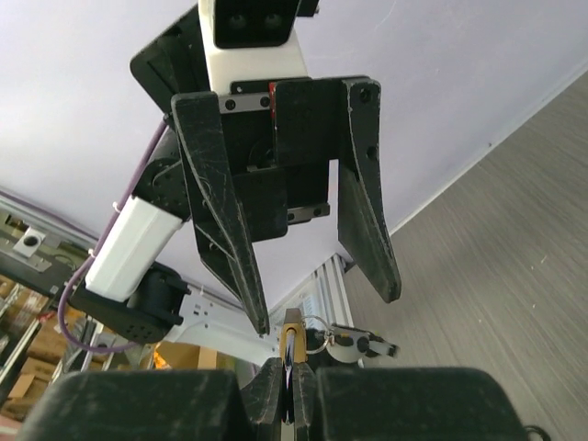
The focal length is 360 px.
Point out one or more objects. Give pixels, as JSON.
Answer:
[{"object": "white-headed key", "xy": [356, 342]}, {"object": "small brass padlock", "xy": [294, 331]}]

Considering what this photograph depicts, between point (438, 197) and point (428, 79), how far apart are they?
199mm

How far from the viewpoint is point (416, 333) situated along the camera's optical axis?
52.6cm

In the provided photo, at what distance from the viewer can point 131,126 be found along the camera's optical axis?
24.04 inches

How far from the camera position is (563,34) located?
0.555 m

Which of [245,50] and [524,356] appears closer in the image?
[245,50]

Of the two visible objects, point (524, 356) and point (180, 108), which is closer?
point (180, 108)

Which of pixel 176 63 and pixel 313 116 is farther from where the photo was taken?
pixel 176 63

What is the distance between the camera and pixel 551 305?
0.409 m

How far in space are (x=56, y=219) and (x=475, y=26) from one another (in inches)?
32.61

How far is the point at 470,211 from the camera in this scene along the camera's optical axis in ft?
1.737

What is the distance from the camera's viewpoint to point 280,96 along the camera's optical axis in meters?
0.199

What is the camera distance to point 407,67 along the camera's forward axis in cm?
57.6

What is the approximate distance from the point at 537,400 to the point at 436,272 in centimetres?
19.7

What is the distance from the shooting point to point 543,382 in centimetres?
39.0

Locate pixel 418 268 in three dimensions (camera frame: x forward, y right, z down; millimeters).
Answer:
(564, 193, 76)

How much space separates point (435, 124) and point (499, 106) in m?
0.110

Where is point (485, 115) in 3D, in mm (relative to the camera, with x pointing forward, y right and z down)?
(634, 338, -186)
